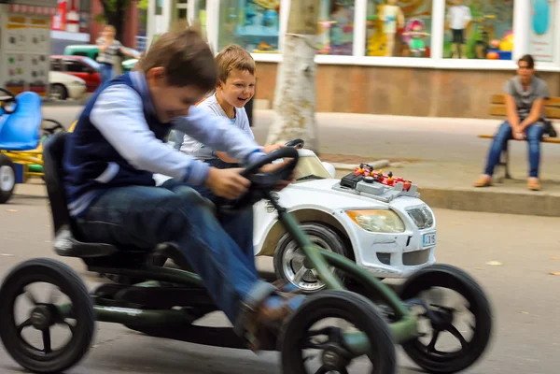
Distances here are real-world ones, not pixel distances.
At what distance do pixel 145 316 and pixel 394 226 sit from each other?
208 cm

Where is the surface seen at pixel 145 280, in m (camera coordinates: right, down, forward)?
(-0.55, 0.38, 4.15)

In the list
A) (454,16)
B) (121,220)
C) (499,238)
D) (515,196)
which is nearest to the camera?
(121,220)

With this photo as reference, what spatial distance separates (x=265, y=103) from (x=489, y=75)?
16.1 feet

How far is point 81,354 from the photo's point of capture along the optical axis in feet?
12.7

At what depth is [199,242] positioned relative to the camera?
12.0ft

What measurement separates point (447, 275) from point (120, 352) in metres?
1.46

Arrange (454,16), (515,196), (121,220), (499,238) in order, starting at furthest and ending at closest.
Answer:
(454,16) > (515,196) > (499,238) > (121,220)

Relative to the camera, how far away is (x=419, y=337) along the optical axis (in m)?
4.13

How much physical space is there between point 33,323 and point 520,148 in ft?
37.3

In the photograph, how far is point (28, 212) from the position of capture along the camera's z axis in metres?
9.05

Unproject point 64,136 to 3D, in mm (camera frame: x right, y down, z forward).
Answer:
(-879, -204, 4145)

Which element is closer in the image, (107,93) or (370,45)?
(107,93)

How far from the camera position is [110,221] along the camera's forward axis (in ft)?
12.7

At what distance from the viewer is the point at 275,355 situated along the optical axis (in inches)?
173

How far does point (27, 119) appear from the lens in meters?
10.3

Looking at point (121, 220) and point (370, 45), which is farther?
point (370, 45)

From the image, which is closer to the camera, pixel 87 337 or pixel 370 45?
pixel 87 337

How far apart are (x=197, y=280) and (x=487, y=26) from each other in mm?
18393

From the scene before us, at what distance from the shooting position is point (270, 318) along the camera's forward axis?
3635 mm

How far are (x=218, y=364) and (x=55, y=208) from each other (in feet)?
3.14

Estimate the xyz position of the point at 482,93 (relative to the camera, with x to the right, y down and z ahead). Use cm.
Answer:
(418, -194, 2097)

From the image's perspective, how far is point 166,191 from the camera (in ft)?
12.4
